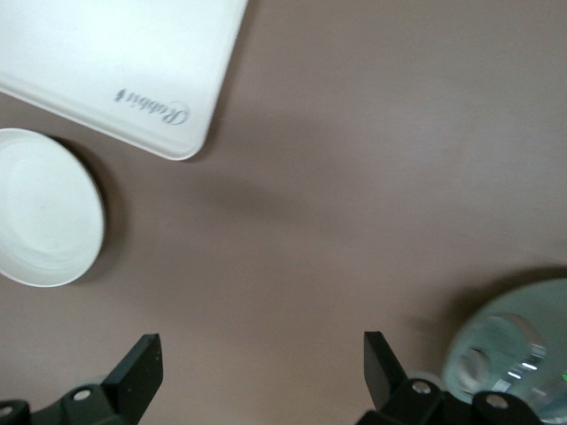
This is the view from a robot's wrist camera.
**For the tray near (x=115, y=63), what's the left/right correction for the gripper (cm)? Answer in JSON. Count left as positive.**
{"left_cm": 17.6}

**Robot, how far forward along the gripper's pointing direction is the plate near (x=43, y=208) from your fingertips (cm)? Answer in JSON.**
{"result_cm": 28.0}

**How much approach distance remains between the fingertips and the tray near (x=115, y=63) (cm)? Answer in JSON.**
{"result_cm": 24.2}

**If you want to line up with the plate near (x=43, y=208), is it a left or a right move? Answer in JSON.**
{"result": "left"}

